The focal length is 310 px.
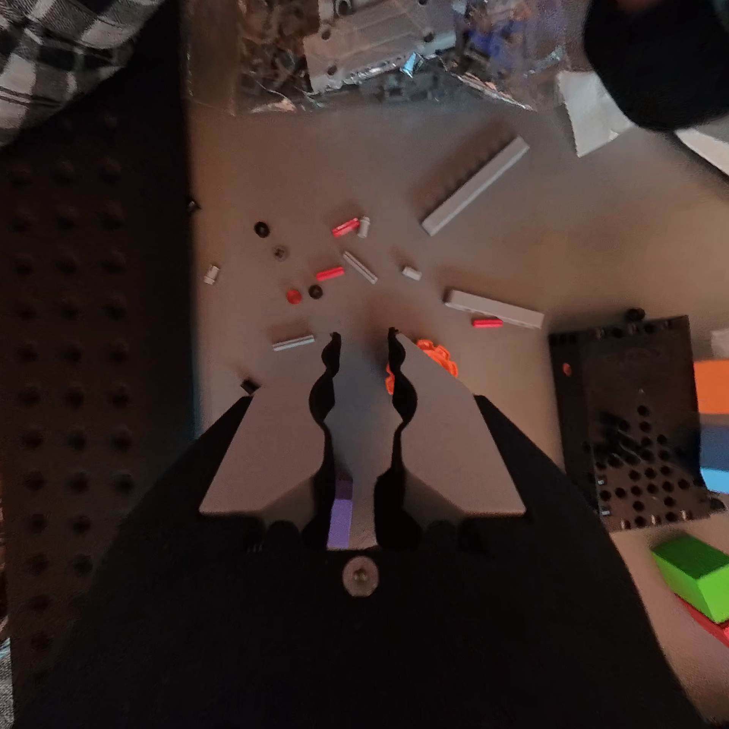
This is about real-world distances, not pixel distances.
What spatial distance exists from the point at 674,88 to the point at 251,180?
0.573 ft

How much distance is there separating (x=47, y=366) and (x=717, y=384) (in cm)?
32.8

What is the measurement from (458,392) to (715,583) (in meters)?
0.193

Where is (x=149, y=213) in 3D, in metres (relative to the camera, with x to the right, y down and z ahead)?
(-0.108, -0.076, 0.154)

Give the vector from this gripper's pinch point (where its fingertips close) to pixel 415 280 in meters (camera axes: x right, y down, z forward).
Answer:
(0.029, -0.033, 0.022)

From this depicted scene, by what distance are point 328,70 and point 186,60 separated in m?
0.080

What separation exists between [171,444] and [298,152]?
0.570 feet

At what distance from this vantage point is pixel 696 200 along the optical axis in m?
0.175

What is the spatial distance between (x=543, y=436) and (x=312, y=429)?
6.11 inches

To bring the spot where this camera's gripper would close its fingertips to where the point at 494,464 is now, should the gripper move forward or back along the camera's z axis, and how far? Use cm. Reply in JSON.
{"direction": "back", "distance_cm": 8.0}

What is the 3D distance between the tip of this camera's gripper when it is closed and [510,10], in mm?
178

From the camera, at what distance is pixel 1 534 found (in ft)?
0.545

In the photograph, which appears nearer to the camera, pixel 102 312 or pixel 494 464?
pixel 494 464

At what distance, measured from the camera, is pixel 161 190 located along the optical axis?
157 mm

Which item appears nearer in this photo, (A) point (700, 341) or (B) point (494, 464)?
(B) point (494, 464)

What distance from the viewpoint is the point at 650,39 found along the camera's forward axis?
53mm

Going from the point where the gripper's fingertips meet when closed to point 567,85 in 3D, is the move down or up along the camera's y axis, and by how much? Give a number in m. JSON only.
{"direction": "up", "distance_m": 0.133}

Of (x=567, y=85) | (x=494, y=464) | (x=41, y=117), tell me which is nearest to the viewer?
(x=494, y=464)

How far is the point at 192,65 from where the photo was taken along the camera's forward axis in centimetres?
16.5

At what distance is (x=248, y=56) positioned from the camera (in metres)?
0.163

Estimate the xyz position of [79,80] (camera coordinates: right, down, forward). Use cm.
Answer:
(-12.0, -12.0, 12.9)

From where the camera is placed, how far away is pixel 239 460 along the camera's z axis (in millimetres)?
73

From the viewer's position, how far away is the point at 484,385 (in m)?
0.177

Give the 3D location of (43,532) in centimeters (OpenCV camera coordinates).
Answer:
(-16.4, 8.6, 15.6)

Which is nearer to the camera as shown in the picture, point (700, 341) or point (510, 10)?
point (510, 10)

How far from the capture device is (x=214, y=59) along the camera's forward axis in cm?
16.5

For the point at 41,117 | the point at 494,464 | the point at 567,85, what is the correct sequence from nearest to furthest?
the point at 494,464 → the point at 41,117 → the point at 567,85
